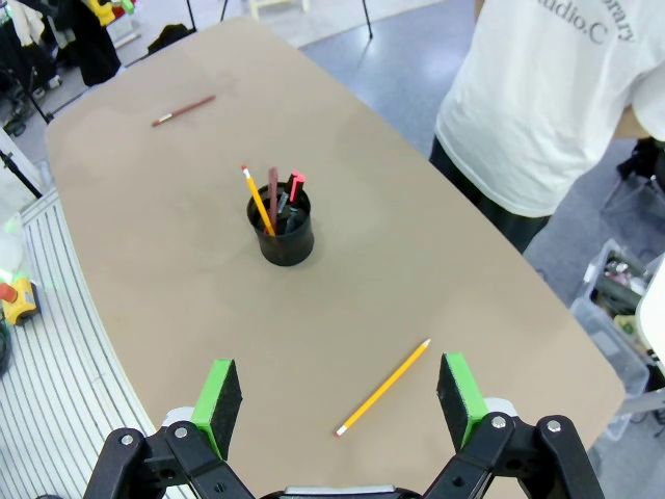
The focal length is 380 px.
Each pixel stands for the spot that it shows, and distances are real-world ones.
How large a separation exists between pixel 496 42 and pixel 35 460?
3.904 feet

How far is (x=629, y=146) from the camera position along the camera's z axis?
1925mm

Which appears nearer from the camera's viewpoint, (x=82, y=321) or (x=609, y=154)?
(x=82, y=321)

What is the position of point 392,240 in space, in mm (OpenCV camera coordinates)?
(90, -30, 571)

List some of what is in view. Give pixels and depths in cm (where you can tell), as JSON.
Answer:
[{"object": "brownish-pink pen", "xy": [185, 109], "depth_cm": 68.3}, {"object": "red-tipped pen", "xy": [293, 186], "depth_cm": 47.6}, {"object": "yellow pencil", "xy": [383, 388], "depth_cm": 47.7}, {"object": "black mesh pen holder", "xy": [283, 234]}]

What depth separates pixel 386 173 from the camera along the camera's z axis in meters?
0.620

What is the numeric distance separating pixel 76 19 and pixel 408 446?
6.531 ft

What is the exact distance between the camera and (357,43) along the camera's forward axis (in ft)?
7.368

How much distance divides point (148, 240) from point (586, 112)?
2.430 ft

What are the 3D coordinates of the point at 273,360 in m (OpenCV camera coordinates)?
(-0.080, 0.136, 0.498)

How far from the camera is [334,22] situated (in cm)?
236.2

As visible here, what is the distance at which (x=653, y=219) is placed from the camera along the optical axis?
1.701m

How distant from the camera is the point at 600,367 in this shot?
1.586ft

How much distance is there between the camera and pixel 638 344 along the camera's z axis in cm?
122.2

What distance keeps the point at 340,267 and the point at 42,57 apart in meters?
2.914

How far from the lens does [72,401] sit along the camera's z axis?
58.4cm

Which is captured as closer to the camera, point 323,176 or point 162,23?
point 323,176

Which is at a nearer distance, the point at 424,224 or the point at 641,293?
the point at 424,224
